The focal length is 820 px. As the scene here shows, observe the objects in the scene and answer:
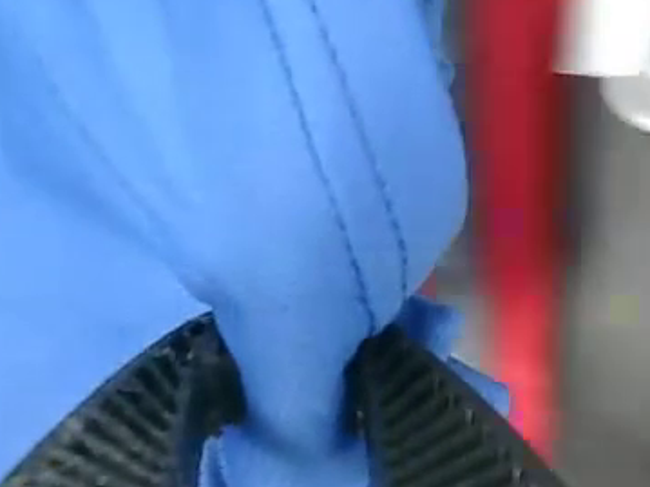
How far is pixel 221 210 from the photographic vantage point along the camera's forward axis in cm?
11.1

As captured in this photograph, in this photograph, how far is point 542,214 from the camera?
18.7 centimetres

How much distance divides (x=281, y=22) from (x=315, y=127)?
13mm

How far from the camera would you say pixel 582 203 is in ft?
0.56

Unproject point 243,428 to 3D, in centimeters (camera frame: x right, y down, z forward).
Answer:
(-1.2, 2.8, 12.7)

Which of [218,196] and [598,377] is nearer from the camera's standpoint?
[218,196]

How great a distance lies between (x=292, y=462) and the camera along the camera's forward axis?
12.9 centimetres

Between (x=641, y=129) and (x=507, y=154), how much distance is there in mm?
34

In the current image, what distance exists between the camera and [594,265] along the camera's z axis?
0.17 meters

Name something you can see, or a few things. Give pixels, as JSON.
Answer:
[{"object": "blue shirt", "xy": [189, 111]}]

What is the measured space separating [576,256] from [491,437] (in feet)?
0.28

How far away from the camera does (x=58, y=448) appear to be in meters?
0.10

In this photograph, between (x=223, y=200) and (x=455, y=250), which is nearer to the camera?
(x=223, y=200)

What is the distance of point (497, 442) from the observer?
0.10 metres

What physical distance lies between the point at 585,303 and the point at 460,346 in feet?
0.17

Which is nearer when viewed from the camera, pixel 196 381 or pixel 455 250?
pixel 196 381

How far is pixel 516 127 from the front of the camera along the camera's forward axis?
183 millimetres

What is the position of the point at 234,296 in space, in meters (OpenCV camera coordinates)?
(-0.013, 0.007, 0.116)
